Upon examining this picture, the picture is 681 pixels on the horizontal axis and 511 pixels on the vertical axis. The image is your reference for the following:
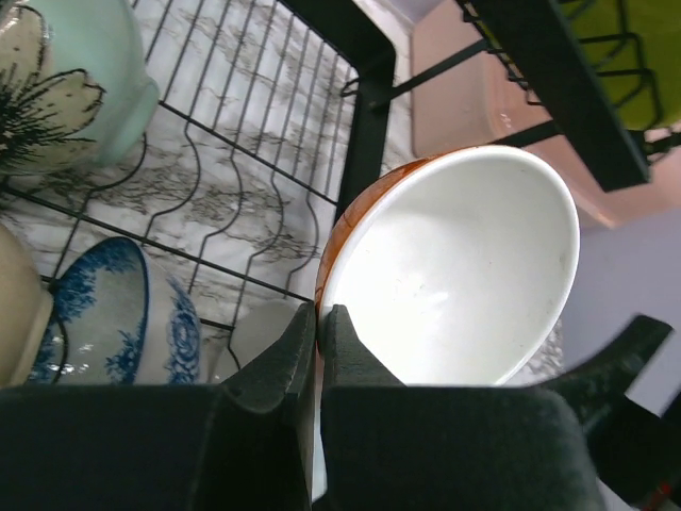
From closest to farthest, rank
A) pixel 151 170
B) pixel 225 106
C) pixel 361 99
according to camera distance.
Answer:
pixel 151 170 → pixel 225 106 → pixel 361 99

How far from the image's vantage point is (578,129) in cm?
16.4

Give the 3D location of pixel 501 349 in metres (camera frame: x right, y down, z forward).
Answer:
(0.072, 0.041, 0.190)

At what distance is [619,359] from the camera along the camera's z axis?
0.24 m

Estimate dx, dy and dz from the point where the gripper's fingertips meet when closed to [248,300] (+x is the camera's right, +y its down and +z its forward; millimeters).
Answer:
(-66, 11, 167)

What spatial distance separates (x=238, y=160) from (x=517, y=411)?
32.4 centimetres

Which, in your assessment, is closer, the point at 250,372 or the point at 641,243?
the point at 250,372

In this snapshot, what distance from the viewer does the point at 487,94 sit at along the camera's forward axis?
410 mm

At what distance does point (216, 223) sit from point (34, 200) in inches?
4.34

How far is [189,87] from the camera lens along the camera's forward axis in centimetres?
30.7

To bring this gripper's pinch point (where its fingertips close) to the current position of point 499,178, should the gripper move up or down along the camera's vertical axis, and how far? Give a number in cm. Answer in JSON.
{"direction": "up", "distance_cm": 5.0}

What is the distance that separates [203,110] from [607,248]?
721 mm

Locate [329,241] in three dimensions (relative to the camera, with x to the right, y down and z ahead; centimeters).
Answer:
(-0.5, -0.7, 14.8)

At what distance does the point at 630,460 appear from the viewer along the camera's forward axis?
23.2cm

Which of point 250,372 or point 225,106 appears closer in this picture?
point 250,372

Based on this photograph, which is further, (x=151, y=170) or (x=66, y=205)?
(x=151, y=170)

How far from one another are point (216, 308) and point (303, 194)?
129 millimetres

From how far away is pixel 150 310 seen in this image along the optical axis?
15.2 cm

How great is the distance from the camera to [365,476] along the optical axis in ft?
0.10

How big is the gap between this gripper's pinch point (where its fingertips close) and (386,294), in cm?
5.0

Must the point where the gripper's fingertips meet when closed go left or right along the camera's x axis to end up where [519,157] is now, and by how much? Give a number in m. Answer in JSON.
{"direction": "right", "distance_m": 0.067}

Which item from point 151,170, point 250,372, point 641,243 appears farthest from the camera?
point 641,243

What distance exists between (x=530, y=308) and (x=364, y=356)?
0.12 meters

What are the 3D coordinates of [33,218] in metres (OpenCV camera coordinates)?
(-0.174, -0.023, 0.230)

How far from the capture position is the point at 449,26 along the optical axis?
1.616 ft

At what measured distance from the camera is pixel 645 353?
24.5 cm

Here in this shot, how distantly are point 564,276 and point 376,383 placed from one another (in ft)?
0.43
